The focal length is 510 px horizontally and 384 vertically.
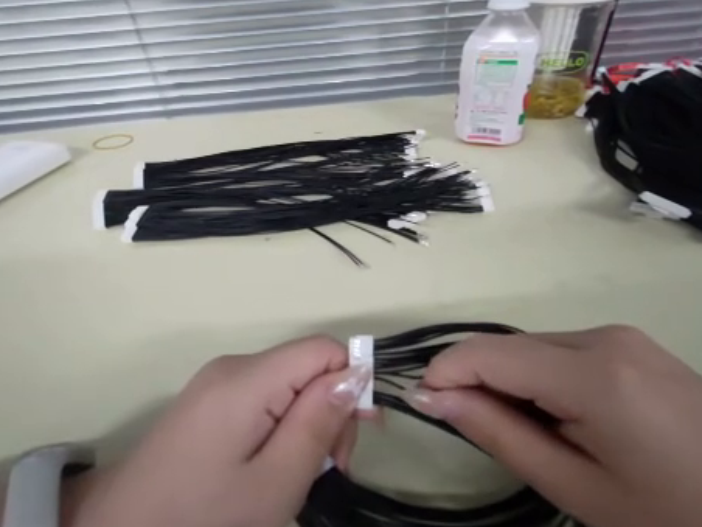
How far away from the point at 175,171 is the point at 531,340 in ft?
1.223

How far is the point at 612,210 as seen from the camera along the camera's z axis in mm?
384

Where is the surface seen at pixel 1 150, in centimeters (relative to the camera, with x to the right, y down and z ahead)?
(-33.9, -14.2, 44.9)

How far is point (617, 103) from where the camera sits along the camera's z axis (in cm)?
46.2

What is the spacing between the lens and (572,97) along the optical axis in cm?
51.2

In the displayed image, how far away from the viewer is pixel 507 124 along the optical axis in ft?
1.475

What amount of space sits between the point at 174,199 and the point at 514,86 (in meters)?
0.315

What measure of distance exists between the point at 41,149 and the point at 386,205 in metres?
0.351

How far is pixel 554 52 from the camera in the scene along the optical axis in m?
0.464

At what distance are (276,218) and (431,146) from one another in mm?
195

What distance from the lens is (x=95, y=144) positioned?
516mm

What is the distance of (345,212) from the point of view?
38.2 centimetres

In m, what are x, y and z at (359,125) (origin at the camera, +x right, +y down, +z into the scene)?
(0.010, -0.204, 0.542)

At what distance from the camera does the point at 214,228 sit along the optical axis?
37.6cm

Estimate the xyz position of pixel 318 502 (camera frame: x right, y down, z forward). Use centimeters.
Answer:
(-1.3, 10.4, 20.7)

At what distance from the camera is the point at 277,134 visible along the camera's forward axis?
0.524 m
